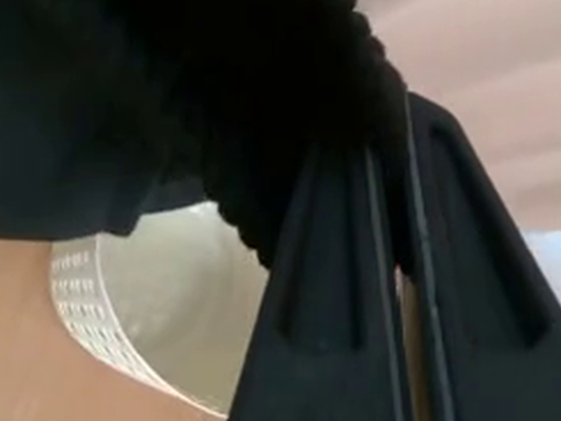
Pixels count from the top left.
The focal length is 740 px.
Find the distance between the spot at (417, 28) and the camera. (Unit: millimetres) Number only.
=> 970
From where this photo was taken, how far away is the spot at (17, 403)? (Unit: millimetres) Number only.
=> 1154
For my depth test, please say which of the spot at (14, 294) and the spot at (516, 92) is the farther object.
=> spot at (14, 294)
